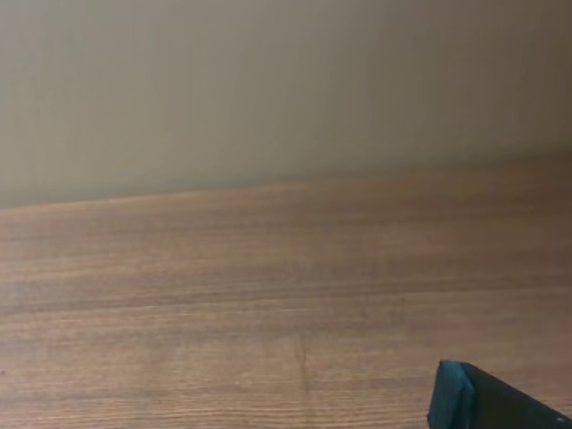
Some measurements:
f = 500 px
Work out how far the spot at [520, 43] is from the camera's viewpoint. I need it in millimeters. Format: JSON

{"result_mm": 611}

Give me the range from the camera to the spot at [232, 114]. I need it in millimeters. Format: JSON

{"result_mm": 597}

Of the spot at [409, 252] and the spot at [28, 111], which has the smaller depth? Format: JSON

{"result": "spot at [409, 252]"}

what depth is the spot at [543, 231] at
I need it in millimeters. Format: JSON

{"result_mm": 508}

